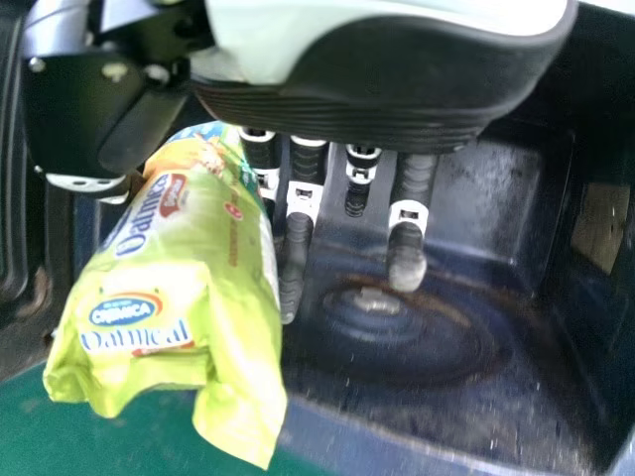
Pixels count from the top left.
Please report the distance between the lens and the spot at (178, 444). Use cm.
Around 15.8 centimeters
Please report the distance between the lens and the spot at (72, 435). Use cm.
Around 14.1 centimeters
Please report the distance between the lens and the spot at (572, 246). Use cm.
Around 26.9 centimeters
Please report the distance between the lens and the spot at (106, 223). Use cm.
Around 21.4 centimeters
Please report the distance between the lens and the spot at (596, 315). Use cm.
Around 18.6 centimeters
